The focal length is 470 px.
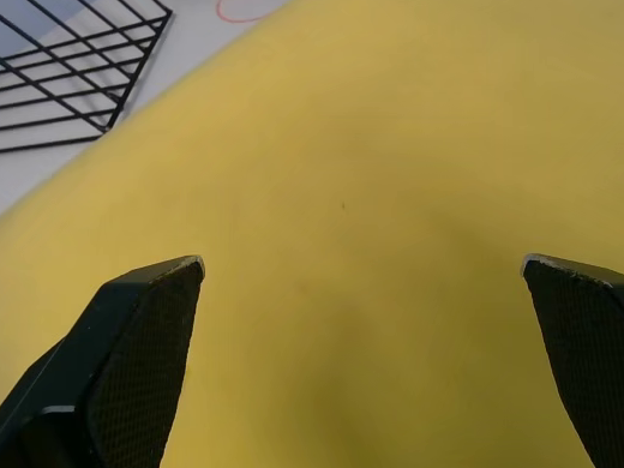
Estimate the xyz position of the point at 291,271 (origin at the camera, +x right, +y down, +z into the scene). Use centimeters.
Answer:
(-0.9, 1.5, 19.2)

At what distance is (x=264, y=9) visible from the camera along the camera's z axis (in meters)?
0.415

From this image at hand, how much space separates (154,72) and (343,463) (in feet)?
1.232

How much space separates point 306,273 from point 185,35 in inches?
13.29

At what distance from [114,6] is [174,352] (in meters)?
0.549

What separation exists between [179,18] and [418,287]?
0.408 m

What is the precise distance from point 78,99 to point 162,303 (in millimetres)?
416

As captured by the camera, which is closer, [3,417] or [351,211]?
[3,417]

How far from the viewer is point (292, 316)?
17.6 centimetres

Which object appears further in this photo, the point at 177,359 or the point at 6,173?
the point at 6,173

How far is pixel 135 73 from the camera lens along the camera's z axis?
398 millimetres

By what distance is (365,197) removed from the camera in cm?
20.7

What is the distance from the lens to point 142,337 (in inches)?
2.75

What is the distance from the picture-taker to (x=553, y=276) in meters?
0.090

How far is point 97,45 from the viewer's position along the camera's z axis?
1.573 feet

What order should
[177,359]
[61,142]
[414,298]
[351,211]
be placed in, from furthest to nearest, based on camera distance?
1. [61,142]
2. [351,211]
3. [414,298]
4. [177,359]

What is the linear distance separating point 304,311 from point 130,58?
37.0 cm

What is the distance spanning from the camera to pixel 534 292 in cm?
9.7

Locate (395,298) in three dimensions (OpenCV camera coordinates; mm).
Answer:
(29, 22, 168)

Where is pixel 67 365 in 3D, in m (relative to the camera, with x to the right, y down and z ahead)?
(-0.031, 0.017, 0.060)

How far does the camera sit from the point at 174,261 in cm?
9.8

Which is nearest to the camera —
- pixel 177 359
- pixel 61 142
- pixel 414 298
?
pixel 177 359

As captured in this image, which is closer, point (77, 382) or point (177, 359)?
point (77, 382)
